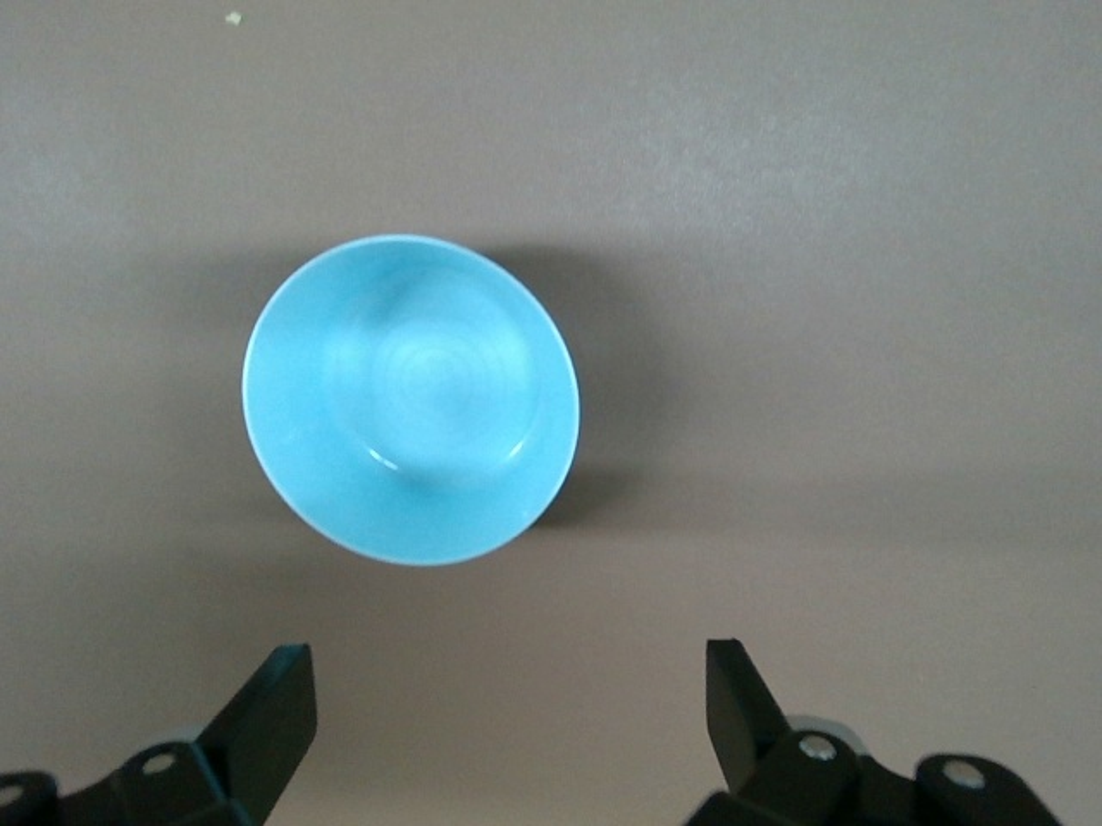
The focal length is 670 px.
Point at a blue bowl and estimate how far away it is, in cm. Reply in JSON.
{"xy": [410, 386], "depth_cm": 28.4}
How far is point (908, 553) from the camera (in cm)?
28.9
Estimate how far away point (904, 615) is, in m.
0.296
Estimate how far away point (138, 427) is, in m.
0.296
